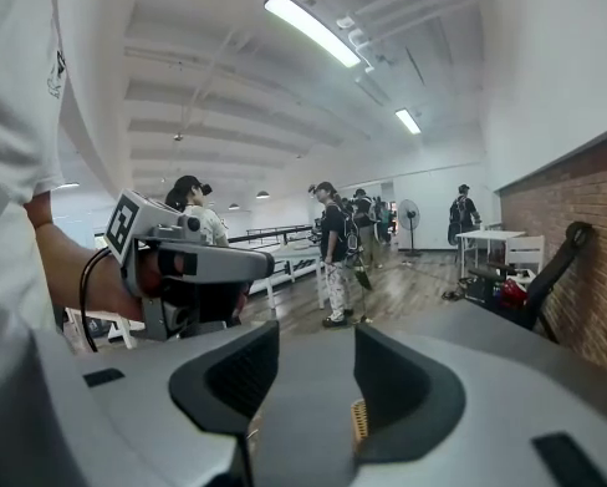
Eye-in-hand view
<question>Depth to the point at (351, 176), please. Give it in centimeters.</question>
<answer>559.9cm or so.</answer>
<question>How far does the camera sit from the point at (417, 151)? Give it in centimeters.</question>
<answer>Close to 409.0cm.</answer>
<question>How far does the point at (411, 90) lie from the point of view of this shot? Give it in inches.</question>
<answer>Around 82.2in.</answer>
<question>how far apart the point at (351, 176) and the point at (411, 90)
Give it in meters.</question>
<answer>Straight line: 3.519m.</answer>
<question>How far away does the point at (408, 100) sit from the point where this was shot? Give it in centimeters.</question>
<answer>It's 237.7cm away.</answer>
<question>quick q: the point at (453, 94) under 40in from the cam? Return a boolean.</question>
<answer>false</answer>
